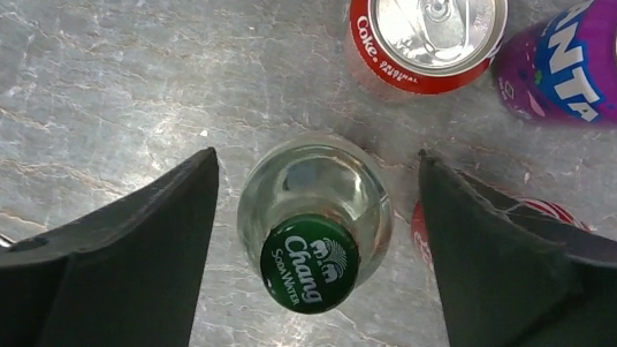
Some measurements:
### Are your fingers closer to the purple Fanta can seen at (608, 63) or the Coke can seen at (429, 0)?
The Coke can is nearest.

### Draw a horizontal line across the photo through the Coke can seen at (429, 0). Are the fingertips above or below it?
The fingertips appear below the Coke can seen at (429, 0) in the photo.

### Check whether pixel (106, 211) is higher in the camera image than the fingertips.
No.

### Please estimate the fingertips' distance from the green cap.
The fingertips are 39 mm from the green cap.

